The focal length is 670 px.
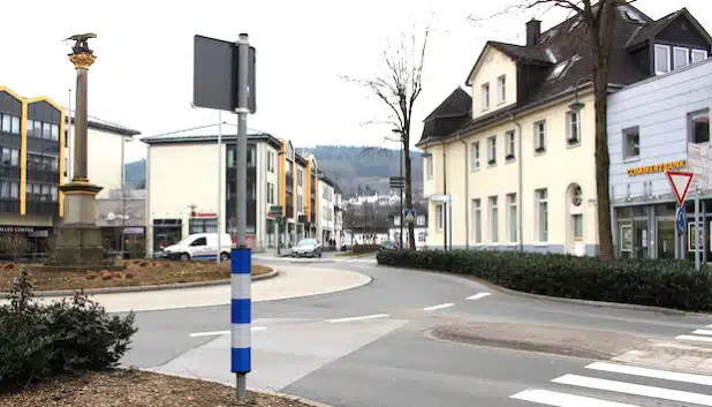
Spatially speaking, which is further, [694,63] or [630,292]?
[694,63]

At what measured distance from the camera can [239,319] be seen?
5445mm

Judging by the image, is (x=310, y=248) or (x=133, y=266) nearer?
(x=133, y=266)

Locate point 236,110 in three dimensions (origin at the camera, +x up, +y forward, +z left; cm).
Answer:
(77, 552, 98)

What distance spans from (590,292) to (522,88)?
19.8m

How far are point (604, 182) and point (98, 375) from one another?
15.3 m

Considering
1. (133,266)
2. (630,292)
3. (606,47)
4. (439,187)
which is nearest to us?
(630,292)

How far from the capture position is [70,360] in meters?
6.33

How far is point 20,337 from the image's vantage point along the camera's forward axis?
19.0 ft

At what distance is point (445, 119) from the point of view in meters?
42.9

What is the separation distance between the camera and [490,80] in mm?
37719

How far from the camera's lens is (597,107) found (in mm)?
18828

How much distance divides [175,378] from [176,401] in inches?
49.0

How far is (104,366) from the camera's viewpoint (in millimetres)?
6758

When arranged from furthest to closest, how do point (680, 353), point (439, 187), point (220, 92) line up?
point (439, 187)
point (680, 353)
point (220, 92)

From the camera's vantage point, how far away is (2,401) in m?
5.49

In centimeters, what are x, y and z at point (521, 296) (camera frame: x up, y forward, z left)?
(-266, 1908, -471)

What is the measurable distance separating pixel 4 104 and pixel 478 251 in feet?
190

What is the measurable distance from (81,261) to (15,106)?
52.0 metres

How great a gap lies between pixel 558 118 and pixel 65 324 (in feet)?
90.5

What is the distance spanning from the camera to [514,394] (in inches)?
277

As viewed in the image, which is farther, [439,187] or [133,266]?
[439,187]

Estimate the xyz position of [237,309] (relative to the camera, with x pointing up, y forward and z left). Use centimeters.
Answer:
(-86, 543, 96)
